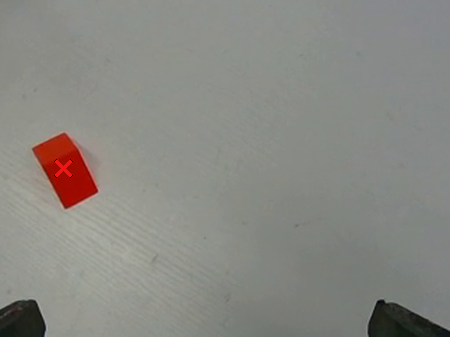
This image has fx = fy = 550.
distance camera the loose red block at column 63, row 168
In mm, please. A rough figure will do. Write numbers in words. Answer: three hundred forty-six millimetres
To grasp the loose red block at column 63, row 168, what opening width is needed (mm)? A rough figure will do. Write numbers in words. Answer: twenty-five millimetres
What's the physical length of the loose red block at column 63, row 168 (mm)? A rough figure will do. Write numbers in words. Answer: forty-seven millimetres
